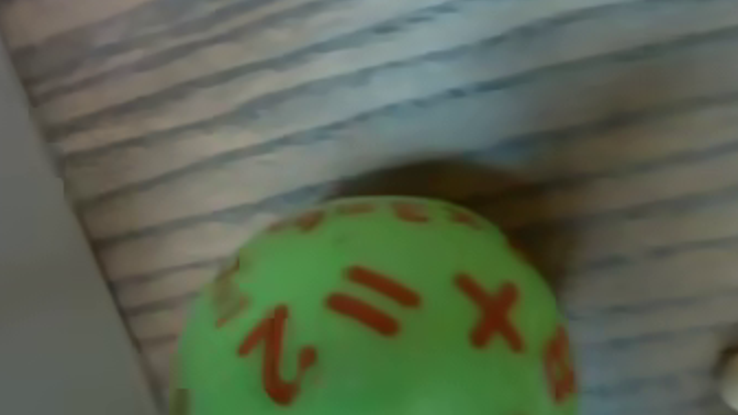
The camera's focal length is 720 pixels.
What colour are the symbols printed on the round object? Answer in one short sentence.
The symbols are red.

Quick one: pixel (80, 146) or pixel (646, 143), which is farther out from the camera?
Pixel (80, 146)

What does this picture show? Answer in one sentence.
A round green object marked with red symbols rests on a pale, wood-grained surface with dark streaks.

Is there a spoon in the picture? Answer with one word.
No

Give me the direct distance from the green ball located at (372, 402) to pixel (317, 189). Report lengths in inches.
2.7 inches

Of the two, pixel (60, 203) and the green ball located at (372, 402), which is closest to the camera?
The green ball located at (372, 402)

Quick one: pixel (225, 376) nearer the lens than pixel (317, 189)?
Yes

